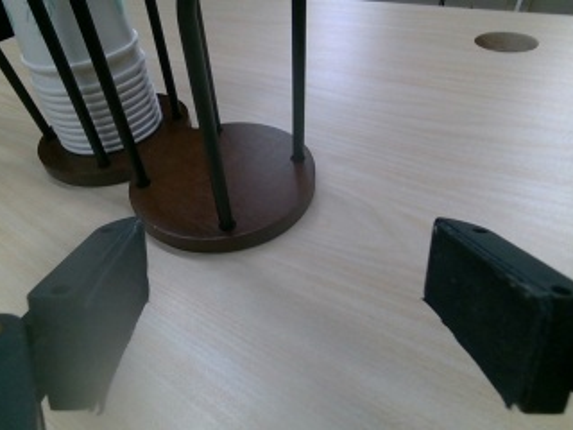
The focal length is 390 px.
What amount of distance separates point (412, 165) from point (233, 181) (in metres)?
0.106

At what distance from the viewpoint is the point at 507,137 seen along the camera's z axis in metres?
0.254

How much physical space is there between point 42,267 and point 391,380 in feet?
0.566

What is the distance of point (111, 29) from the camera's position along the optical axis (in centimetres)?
21.1

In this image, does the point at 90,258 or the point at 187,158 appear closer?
the point at 90,258

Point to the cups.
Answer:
(128, 99)

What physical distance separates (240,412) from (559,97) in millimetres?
294

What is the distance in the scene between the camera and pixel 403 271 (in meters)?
0.181

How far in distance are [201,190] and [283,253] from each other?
0.194 ft

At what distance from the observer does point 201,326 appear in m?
0.162

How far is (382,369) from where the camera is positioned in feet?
0.484

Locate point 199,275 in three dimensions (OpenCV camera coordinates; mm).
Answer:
(-41, 29, 183)

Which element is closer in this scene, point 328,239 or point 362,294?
point 362,294

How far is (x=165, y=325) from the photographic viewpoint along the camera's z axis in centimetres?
16.3

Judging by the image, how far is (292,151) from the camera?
22.3 cm

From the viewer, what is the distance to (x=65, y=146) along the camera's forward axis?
0.802 ft

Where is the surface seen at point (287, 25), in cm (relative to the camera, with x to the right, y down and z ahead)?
(0.0, -20.8, 42.9)
